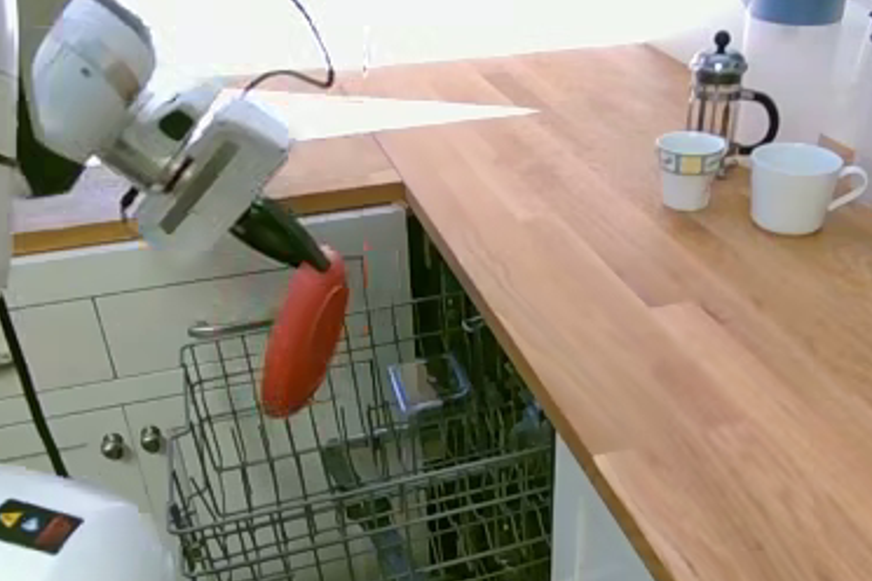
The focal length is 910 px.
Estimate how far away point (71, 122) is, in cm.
70.9
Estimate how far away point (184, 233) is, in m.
0.91
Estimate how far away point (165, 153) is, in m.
0.82
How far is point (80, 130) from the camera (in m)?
0.72
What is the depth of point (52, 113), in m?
0.70
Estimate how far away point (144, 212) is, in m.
0.90
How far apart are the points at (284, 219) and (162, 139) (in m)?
0.14
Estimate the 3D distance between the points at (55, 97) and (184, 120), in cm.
12.3
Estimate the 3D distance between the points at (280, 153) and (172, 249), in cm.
17.9
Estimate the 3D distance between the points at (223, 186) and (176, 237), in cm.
9.0
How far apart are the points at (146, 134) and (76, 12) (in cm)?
12.5
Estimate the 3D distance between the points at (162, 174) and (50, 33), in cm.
16.9
